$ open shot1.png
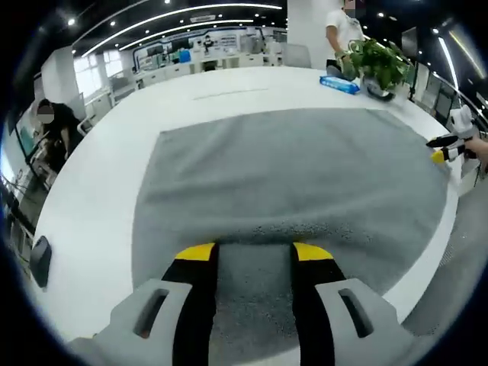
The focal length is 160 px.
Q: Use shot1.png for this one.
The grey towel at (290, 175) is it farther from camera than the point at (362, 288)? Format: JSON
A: {"answer": true}
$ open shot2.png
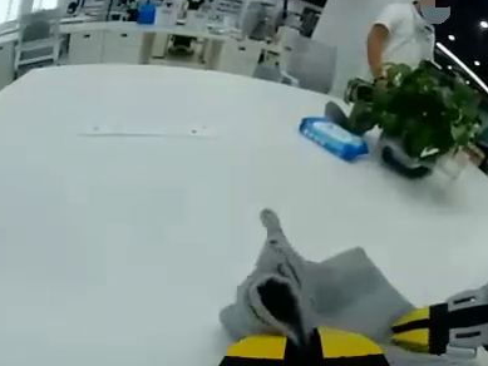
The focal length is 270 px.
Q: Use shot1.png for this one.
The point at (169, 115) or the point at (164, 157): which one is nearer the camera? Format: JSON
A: {"answer": "point at (164, 157)"}
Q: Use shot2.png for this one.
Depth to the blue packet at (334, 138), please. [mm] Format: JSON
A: {"answer_mm": 605}
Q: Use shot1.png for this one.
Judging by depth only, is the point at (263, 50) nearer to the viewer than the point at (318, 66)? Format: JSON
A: {"answer": false}
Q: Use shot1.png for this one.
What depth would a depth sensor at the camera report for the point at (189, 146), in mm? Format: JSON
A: {"answer_mm": 225}
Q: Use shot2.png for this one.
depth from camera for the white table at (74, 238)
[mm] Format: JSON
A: {"answer_mm": 256}
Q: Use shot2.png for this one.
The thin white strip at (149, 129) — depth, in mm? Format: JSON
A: {"answer_mm": 492}
